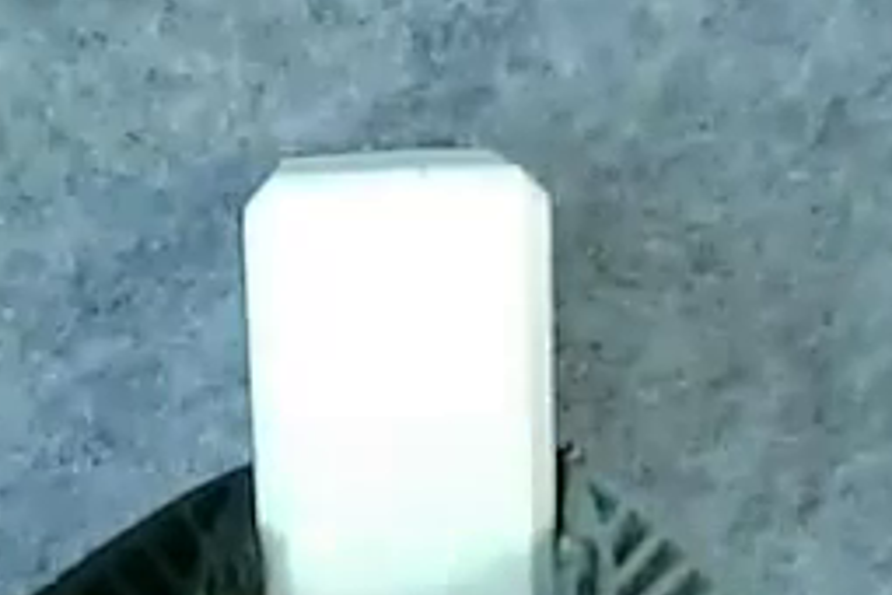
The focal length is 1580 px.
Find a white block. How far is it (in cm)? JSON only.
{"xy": [397, 267], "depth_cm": 11.5}
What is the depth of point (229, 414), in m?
0.146
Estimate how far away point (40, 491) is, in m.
0.147
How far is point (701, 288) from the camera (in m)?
0.148
